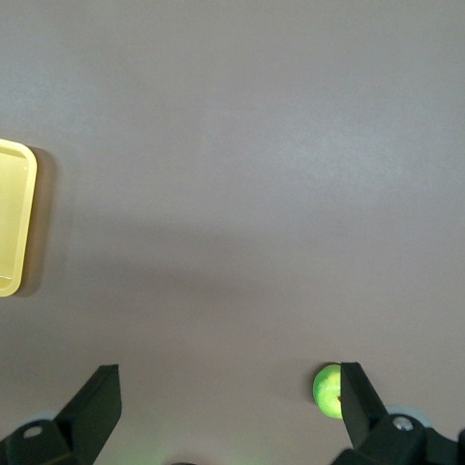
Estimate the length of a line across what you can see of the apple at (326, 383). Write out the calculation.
Physical span ≈ 7.8 cm
Opposite edges: (326, 365), (327, 416)
Apparent span = sqrt((327 - 326)^2 + (416 - 365)^2) = 51 px
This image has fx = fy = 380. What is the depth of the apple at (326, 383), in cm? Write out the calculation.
Depth = focal length * physical span / apparent span = 380 * 7.8 / 51 = 58.1 cm
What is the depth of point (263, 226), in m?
0.63
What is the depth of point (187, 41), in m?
0.59
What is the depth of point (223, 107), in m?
0.60
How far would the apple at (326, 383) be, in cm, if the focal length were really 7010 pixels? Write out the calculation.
Depth = focal length * physical span / apparent span = 7010 * 7.8 / 51 = 1072.1 cm
